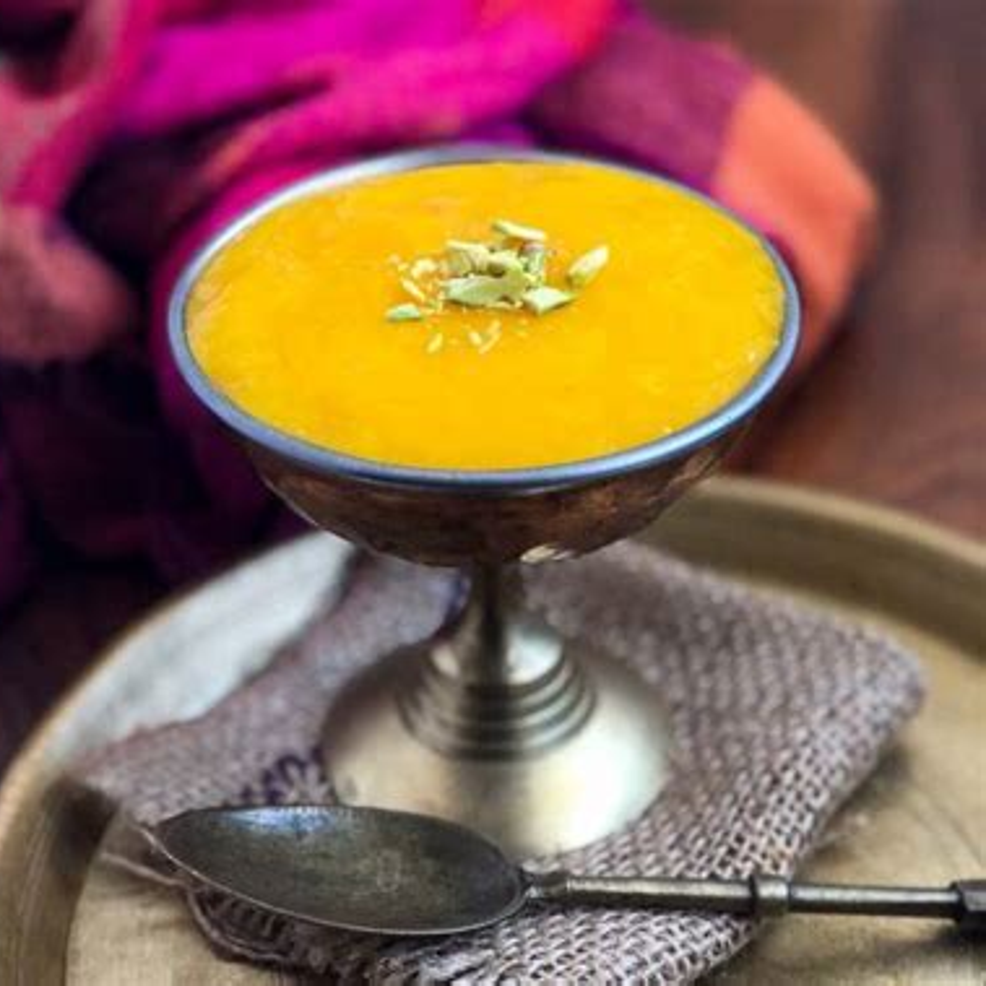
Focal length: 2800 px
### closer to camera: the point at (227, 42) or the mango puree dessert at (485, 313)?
The mango puree dessert at (485, 313).

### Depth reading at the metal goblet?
17 in.

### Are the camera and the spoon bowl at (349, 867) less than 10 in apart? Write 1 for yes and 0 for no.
0

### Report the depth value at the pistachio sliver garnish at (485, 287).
15 in.

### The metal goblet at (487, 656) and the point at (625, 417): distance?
3 in.

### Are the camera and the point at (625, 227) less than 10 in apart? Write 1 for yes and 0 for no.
0

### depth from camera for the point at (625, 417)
14 in.

